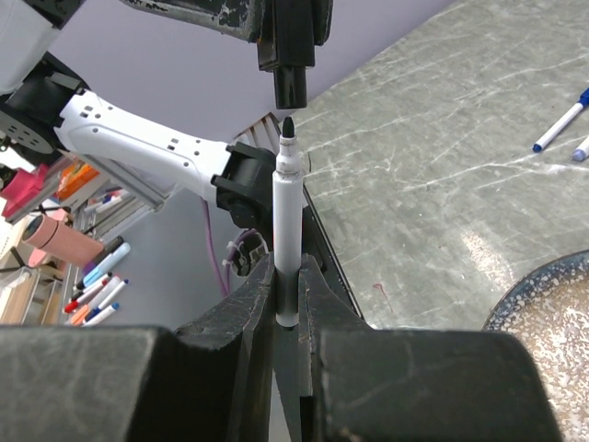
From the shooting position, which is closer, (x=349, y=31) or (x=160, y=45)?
(x=160, y=45)

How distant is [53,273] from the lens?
6.775ft

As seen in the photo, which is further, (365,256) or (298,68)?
(365,256)

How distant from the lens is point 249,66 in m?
0.653

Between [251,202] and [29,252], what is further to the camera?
[29,252]

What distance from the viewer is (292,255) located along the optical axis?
4.83 inches

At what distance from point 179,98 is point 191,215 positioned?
0.712ft

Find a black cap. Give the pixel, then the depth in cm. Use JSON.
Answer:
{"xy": [291, 77], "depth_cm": 9.5}

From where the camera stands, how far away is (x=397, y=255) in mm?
431

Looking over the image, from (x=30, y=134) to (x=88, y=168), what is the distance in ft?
1.889

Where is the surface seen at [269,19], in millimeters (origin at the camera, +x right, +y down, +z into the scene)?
(-8, -50, 89)

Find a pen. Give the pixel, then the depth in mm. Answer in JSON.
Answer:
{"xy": [286, 221], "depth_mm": 114}

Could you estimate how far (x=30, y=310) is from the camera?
1.772 metres

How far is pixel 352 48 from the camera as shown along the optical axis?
0.674 meters

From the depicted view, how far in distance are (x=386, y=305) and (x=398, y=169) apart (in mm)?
193

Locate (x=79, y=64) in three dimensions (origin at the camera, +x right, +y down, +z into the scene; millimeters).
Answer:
(-353, -245, 569)

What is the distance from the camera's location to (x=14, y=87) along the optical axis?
356 millimetres

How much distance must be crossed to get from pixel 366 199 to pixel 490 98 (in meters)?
0.213

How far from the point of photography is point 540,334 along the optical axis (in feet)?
1.019
